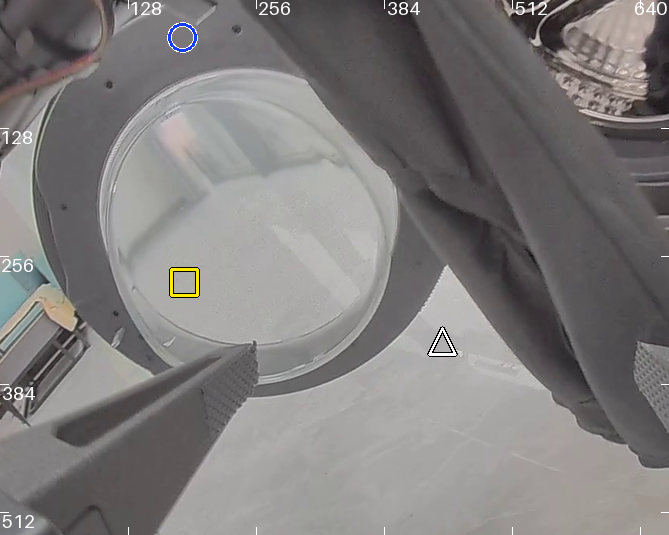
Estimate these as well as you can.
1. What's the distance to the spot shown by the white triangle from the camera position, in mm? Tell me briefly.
It's about 774 mm away.
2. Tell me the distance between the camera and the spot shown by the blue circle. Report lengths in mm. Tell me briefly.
Estimated at 320 mm.
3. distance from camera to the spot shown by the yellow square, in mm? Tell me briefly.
Close to 431 mm.
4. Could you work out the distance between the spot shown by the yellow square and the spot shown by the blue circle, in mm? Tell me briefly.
About 238 mm, straight-line.
